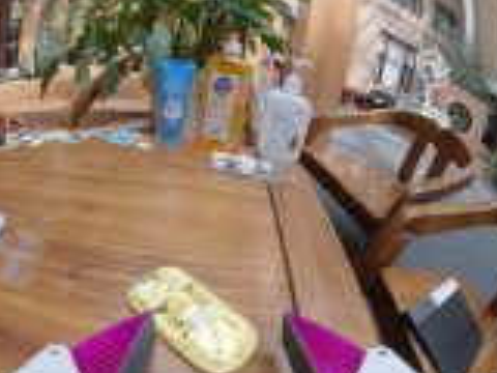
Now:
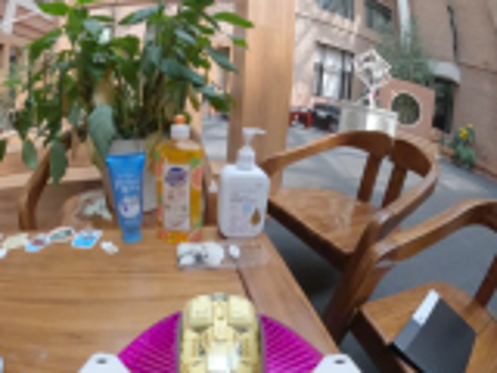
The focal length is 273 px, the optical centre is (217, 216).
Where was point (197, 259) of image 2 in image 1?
[228, 164]
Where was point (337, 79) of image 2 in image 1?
[397, 71]
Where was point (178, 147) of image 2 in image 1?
[229, 60]
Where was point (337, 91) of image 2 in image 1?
[396, 83]
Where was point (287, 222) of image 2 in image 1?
[324, 179]
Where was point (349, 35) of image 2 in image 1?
[415, 32]
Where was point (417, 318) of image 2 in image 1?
[434, 298]
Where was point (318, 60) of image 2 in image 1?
[381, 48]
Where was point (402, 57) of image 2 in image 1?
[463, 65]
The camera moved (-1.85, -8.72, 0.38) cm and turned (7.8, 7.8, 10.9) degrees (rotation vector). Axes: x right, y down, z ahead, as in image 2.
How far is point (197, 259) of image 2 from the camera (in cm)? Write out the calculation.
In image 1: (228, 164)
Lens distortion: small
With the camera's turn undone = (228, 164) rotated by (-7.8, -7.8, -10.9) degrees = (185, 204)
Shift in y = 204 − 259 = -55 px
Pixels from centre = 204 − 216 = -12 px
Depth = (focal length × move down − pixels from centre × move ahead) / shift = (273 × (-8.72) − (-12) × 0.38) / (-55) = (-2380.56 − (-4.56)) / (-55) = -2376 / (-55) = 43.2 cm
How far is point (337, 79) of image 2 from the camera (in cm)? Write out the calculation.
In image 1: (397, 71)
Lens distortion: too large to triangulate
Depth by eye ≈ 595.2 cm
